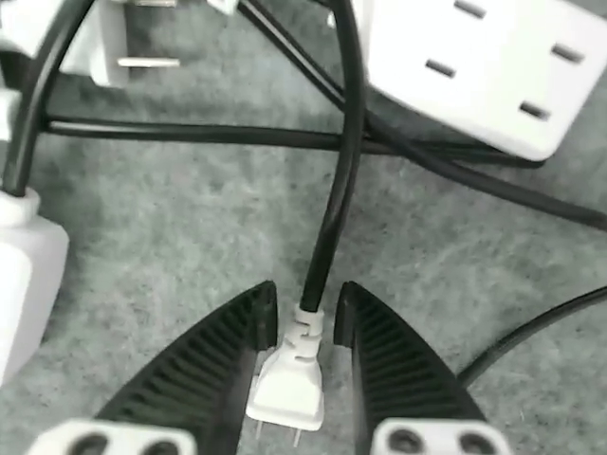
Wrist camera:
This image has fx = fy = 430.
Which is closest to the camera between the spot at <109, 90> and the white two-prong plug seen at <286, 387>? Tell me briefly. Looks like the spot at <109, 90>.
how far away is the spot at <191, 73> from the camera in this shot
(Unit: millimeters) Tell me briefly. Around 111 millimetres.
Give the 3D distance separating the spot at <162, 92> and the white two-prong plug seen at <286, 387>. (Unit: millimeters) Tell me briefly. About 94 millimetres, straight-line.
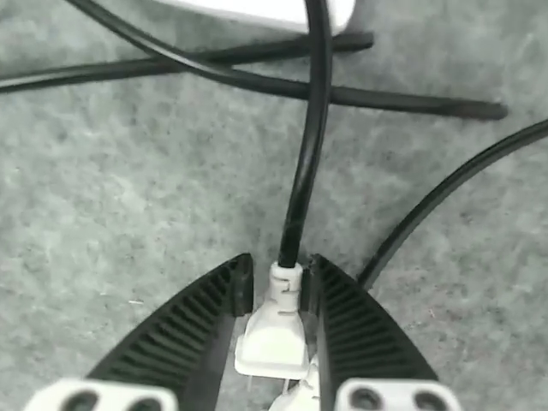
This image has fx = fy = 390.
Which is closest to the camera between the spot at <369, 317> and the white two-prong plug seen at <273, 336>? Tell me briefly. Looks like the spot at <369, 317>.
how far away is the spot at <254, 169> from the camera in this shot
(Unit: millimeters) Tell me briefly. Around 115 millimetres.
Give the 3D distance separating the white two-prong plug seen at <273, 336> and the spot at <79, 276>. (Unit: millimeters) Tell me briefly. About 67 millimetres, straight-line.
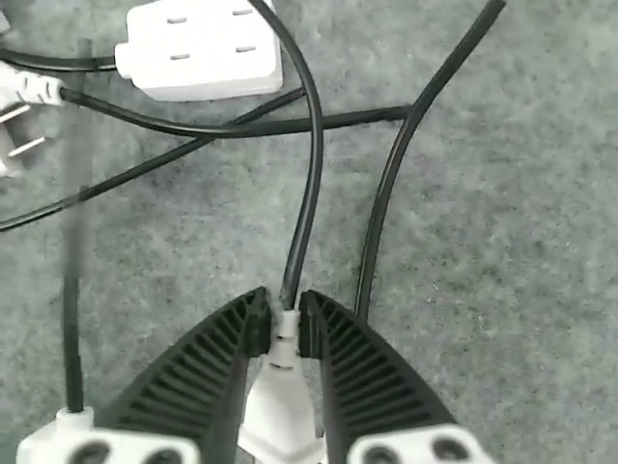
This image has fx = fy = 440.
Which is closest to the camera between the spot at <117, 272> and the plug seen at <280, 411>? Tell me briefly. Looks like the plug seen at <280, 411>.
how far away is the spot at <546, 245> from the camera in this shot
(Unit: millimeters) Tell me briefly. Around 163 millimetres.
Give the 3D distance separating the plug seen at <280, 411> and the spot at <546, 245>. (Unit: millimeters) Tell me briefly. About 113 millimetres, straight-line.
